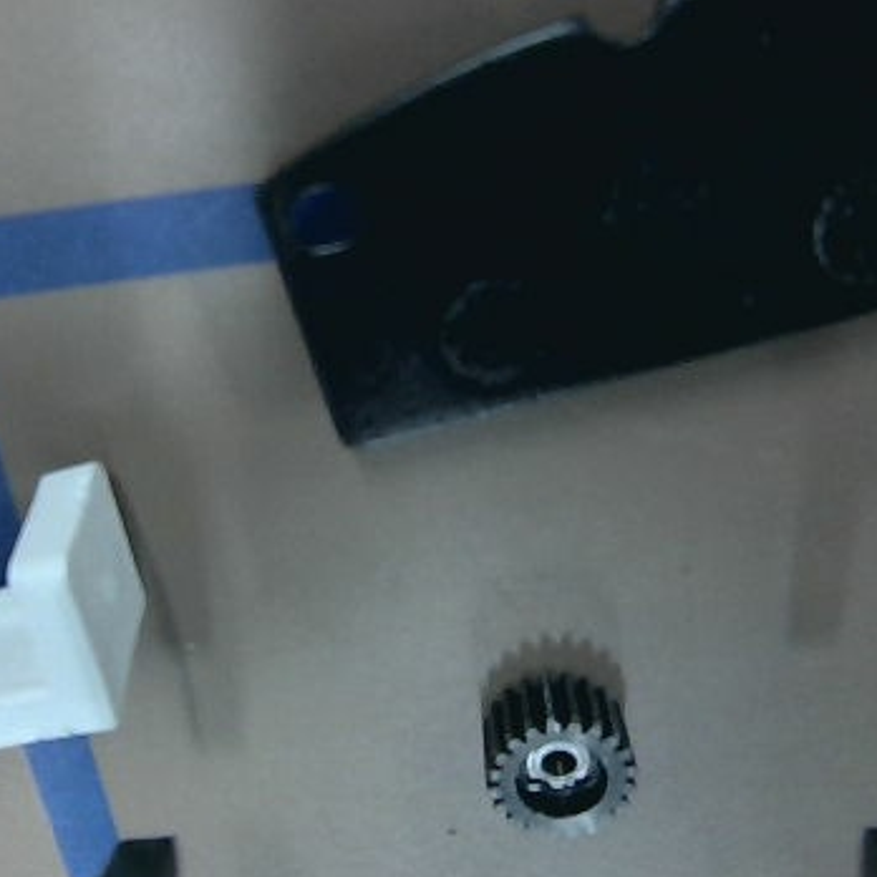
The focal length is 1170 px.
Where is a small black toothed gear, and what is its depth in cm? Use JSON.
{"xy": [558, 754], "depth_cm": 16.7}
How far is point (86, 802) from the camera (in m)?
0.179
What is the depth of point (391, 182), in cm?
13.0
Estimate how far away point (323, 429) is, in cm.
15.3
